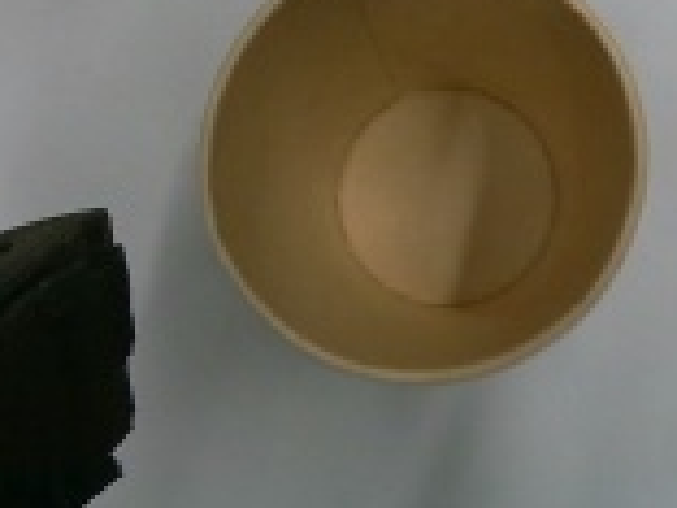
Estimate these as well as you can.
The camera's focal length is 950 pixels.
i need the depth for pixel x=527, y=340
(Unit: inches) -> 6 inches
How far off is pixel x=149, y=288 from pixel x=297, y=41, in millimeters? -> 95 millimeters
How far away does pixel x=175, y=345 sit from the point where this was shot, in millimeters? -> 244 millimeters
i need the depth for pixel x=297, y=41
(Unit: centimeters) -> 17 centimeters
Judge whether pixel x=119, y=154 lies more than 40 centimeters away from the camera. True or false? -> false
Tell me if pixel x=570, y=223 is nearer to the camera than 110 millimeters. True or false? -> false
